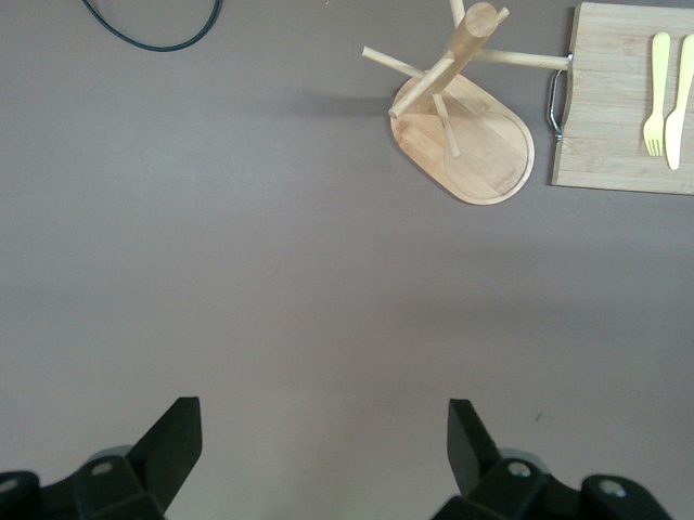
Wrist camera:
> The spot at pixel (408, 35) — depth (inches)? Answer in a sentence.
The spot at pixel (408, 35) has a depth from the camera of 22.6 inches.
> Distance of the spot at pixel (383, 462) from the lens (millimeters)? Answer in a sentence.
The camera sees the spot at pixel (383, 462) at a depth of 674 millimeters.
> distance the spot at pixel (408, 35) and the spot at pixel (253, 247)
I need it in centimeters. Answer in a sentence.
The spot at pixel (408, 35) and the spot at pixel (253, 247) sit about 36.8 centimeters from each other.
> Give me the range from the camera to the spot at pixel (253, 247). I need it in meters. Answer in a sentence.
Seen from the camera, the spot at pixel (253, 247) lies at a depth of 0.619 meters.
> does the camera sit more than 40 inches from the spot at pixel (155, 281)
no
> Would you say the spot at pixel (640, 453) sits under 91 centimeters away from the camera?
yes
